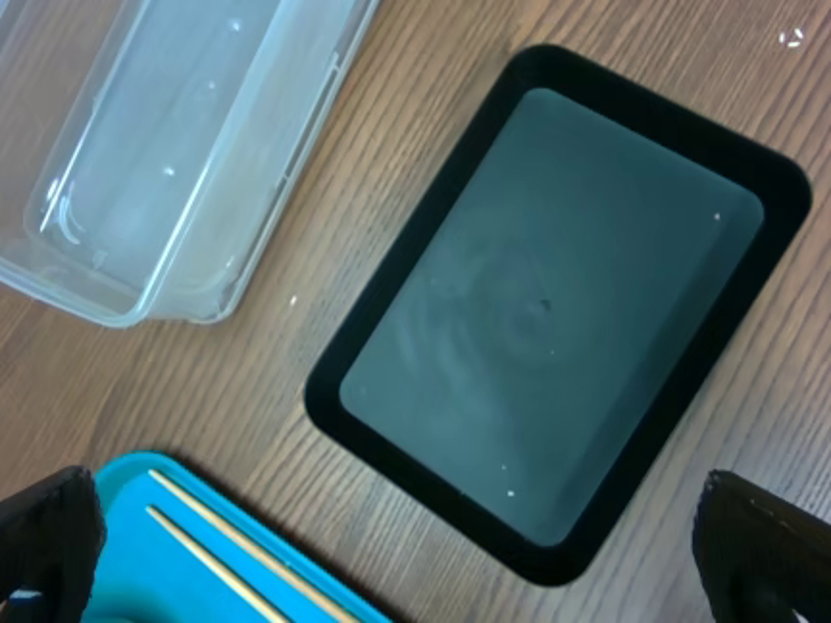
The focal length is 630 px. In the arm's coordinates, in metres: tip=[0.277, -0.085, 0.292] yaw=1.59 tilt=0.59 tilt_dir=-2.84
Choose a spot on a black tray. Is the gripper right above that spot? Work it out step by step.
Black tray: at (624, 220)
Spot straight below the gripper: (484, 395)
Offset right in the image ≈ 0.087 m
Offset up in the image ≈ 0.107 m
Image right, in the arm's axes = (cos(yaw), sin(yaw)) = (cos(1.59), sin(1.59)) = (-0.019, 1.000)
Image up, in the arm's axes = (-sin(yaw), cos(yaw)) = (-1.000, -0.019)
Move = offset right · image right + offset up · image up = 0.087 · (-0.019, 1.000) + 0.107 · (-1.000, -0.019) = (-0.109, 0.085) m
Target = tip + move = (0.277, -0.085) + (-0.109, 0.085) = (0.168, 0.000) m
Distance to move = √((-0.109)² + 0.085²) = 0.138 m
Lined up (within 0.02 m)? 0.138 ≥ 0.02, so no
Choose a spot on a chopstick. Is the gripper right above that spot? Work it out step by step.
Chopstick: at (176, 489)
Spot straight below the gripper: (484, 395)
Offset right in the image ≈ -0.205 m
Offset up in the image ≈ -0.066 m
Image right, in the arm's axes = (cos(yaw), sin(yaw)) = (cos(1.59), sin(1.59)) = (-0.019, 1.000)
Image up, in the arm's axes = (-sin(yaw), cos(yaw)) = (-1.000, -0.019)
Move = offset right · image right + offset up · image up = -0.205 · (-0.019, 1.000) + (-0.066) · (-1.000, -0.019) = (0.070, -0.204) m
Target = tip + move = (0.277, -0.085) + (0.070, -0.204) = (0.347, -0.289) m
Distance to move = √(0.070² + (-0.204)²) = 0.216 m
Lined up (within 0.02 m)? 0.216 ≥ 0.02, so no
